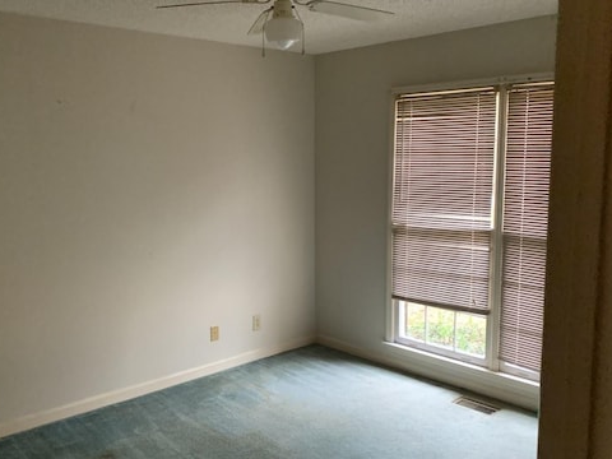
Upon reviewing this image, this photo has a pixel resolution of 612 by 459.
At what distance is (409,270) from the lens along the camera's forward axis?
4306 millimetres

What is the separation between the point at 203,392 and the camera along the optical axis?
398cm

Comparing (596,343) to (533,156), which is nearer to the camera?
(596,343)

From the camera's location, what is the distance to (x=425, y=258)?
13.8 feet

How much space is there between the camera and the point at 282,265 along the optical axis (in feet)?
15.7

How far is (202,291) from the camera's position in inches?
167

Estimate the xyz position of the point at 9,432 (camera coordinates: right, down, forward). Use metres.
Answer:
(-1.77, 1.22, 3.35)

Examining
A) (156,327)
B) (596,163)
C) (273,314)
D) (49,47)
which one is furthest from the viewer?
(273,314)

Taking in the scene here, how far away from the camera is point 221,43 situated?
4.14m

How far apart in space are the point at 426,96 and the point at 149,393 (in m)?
2.86

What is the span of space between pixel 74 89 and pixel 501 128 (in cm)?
270

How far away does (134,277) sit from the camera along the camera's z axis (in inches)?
152

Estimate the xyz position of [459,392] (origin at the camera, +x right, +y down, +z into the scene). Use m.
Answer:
(1.07, 1.14, 4.00)

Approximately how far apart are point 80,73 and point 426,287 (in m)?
2.78

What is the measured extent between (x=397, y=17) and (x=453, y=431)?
2.50m

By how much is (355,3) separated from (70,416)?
304 centimetres

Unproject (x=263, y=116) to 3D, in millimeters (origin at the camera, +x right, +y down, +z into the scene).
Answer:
(-340, -893, 4488)

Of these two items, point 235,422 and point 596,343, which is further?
point 235,422

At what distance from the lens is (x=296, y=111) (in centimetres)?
472

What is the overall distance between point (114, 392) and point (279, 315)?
4.97 feet

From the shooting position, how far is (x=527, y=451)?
319 centimetres

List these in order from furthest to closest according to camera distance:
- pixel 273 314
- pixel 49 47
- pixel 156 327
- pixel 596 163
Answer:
1. pixel 273 314
2. pixel 156 327
3. pixel 49 47
4. pixel 596 163

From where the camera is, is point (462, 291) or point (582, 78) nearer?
point (582, 78)
